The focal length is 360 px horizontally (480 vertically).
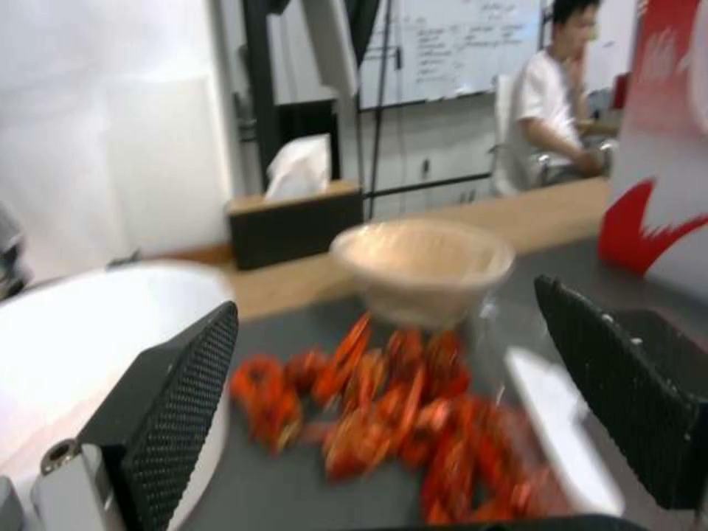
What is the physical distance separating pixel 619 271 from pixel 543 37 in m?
2.745

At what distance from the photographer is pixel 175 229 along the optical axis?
587mm

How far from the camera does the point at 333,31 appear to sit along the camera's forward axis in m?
1.111

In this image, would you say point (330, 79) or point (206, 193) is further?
point (330, 79)

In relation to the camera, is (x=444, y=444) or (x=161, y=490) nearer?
(x=161, y=490)

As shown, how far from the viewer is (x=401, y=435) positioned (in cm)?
27.7

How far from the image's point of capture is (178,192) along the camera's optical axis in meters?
0.570

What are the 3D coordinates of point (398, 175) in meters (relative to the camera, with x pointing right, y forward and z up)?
(0.369, 2.926, 0.569)

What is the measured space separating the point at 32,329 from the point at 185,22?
39.7 centimetres

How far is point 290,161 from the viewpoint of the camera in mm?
600

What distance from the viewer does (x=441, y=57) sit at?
2.539 m

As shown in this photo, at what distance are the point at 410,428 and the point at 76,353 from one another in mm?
311

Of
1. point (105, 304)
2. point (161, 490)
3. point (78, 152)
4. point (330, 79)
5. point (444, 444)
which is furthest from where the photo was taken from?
point (330, 79)

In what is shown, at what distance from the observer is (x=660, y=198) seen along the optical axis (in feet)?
1.423

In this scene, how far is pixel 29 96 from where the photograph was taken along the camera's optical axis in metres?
0.521

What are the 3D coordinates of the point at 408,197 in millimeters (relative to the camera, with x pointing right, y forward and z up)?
(464, 2995, 448)

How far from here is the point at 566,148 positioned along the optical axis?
5.926 feet

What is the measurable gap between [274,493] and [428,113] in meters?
2.839

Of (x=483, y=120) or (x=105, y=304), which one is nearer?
(x=105, y=304)

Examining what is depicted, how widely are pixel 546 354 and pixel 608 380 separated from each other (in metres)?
0.283

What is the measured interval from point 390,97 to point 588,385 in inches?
103.28

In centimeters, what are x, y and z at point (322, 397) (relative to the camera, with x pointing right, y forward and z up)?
(-2.8, 32.6, -8.8)

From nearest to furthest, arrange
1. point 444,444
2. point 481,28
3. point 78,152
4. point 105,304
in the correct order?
point 444,444 < point 105,304 < point 78,152 < point 481,28
